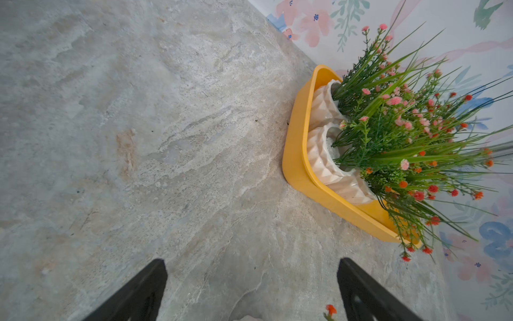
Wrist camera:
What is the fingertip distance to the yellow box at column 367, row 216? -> 10.3 inches
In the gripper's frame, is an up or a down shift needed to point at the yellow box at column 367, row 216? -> down
